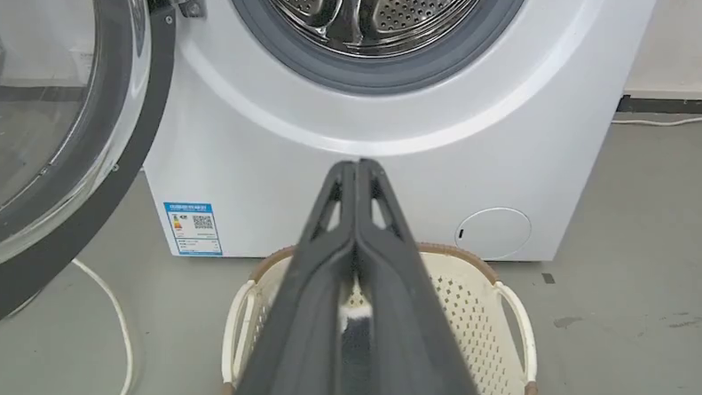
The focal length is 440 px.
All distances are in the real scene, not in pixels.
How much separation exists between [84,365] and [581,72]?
28.90 inches

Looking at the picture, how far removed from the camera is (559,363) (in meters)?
0.60

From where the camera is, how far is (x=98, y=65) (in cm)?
33.1

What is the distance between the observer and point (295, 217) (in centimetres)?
64.0

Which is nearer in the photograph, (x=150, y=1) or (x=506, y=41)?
(x=150, y=1)

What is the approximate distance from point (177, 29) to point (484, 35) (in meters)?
0.35

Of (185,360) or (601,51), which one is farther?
(185,360)

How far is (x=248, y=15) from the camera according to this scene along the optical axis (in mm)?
470

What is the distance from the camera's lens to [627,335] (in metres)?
0.63

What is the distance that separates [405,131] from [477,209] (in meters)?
0.16

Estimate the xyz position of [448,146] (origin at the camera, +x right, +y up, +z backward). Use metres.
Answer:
(0.125, 0.064, -0.553)

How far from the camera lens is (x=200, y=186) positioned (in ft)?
1.99

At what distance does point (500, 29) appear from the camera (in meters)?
0.47

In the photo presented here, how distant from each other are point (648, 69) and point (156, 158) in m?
1.14

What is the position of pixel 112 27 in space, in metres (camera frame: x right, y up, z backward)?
(-0.176, 0.124, -0.310)

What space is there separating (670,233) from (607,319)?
0.27m

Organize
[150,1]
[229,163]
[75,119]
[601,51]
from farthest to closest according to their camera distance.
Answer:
1. [229,163]
2. [601,51]
3. [150,1]
4. [75,119]

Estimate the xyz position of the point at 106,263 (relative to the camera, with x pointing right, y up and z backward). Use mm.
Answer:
(-403, -108, -740)

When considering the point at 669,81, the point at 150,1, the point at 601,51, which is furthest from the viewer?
the point at 669,81

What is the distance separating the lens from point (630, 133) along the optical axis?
41.16 inches

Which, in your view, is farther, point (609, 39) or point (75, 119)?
point (609, 39)

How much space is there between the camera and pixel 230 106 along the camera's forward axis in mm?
525

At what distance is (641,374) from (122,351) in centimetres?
70.6
